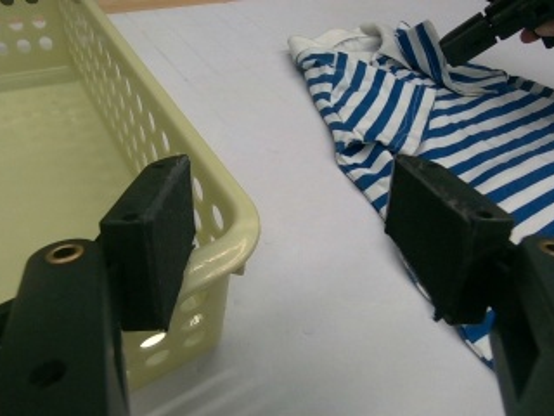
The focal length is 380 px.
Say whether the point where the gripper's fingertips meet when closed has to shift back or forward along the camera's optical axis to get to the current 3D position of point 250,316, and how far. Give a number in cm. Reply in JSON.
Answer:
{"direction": "forward", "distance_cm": 7.3}

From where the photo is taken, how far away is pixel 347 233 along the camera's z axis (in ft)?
0.731

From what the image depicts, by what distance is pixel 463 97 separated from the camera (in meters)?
0.349

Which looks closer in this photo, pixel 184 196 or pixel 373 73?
pixel 184 196

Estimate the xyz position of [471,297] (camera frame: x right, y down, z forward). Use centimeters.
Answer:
(4.1, 1.9, 7.9)

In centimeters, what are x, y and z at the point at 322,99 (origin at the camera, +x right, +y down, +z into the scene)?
(3.7, -8.8, 30.5)

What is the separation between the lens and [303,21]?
436mm

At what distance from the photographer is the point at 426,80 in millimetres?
360

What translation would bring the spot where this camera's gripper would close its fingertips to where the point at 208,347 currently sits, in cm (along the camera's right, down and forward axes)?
(-3.3, 6.6, 5.6)

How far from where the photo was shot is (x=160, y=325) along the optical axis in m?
0.078

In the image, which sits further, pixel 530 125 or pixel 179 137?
pixel 530 125

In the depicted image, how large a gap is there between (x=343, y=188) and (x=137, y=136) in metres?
0.131

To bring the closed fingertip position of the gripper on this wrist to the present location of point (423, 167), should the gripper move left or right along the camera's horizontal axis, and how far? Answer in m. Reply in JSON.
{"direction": "right", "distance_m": 0.035}

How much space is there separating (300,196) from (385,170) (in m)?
0.060

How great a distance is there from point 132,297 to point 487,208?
0.075 metres

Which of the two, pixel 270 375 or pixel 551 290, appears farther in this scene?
pixel 270 375

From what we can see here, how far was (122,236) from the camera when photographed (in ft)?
0.238

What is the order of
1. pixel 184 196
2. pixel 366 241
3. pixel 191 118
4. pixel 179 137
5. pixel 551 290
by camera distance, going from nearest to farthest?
pixel 551 290
pixel 184 196
pixel 179 137
pixel 366 241
pixel 191 118

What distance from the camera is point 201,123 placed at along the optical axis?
10.97 inches

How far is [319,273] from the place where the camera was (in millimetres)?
202

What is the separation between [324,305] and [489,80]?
300 mm

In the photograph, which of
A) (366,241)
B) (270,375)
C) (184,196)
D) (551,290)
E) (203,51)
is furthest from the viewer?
(203,51)

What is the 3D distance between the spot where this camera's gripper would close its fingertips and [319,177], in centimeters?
14.9

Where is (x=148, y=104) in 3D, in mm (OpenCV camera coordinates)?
(-54, -43, 156)

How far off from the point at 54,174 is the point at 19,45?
0.123 meters

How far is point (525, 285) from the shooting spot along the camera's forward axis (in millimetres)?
68

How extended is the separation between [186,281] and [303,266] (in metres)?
0.120
